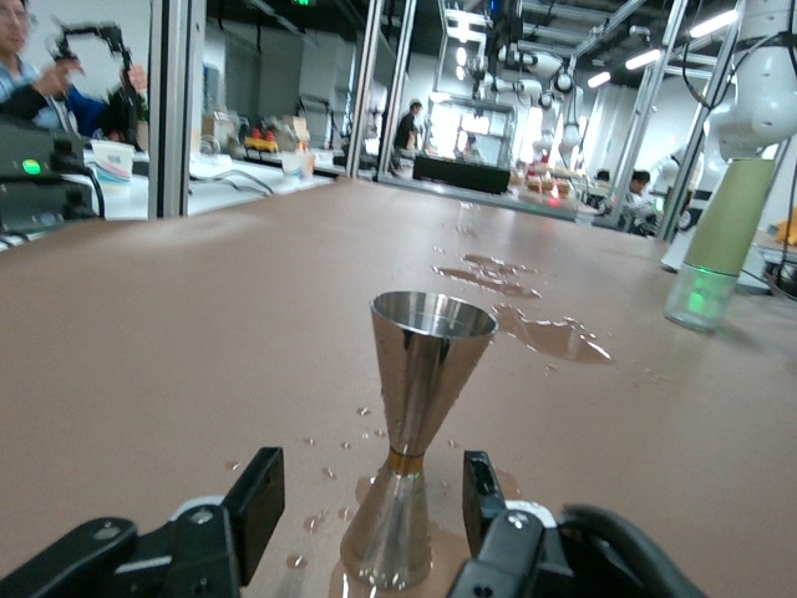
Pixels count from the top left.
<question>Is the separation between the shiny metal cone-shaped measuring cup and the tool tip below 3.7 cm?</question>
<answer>No.</answer>
